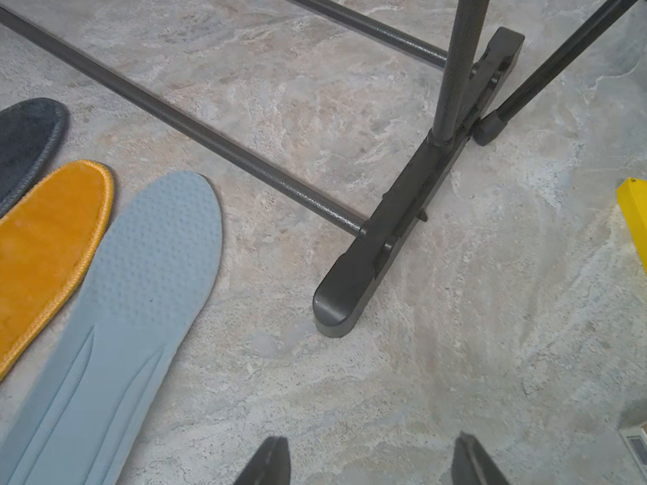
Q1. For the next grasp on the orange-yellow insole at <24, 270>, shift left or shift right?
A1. Left.

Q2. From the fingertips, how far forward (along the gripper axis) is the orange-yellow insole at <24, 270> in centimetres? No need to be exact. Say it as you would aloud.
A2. Fifteen centimetres.

